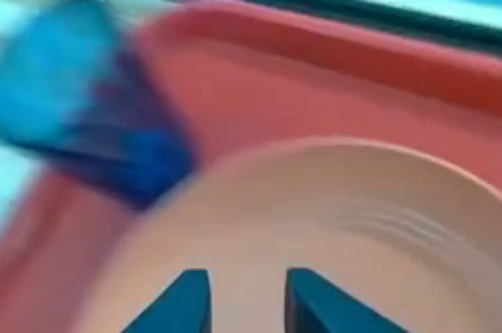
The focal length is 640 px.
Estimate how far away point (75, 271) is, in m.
0.406
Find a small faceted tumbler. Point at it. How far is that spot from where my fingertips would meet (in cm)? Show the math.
Where the fingertips would meet: at (255, 294), depth ≈ 10.9 cm
Small faceted tumbler: at (79, 108), depth ≈ 30.1 cm
Forward = object depth - fingertip depth = 30.1 - 10.9 = 19.2 cm
Right of the fingertips ≈ -6.5 cm
Down from the fingertips ≈ -5.5 cm
Total distance = √(forward² + right² + down²) = √(19.2² + (-6.5)² + (-5.5)²) = 21.0 cm
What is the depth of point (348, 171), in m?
0.325
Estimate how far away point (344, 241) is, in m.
0.330
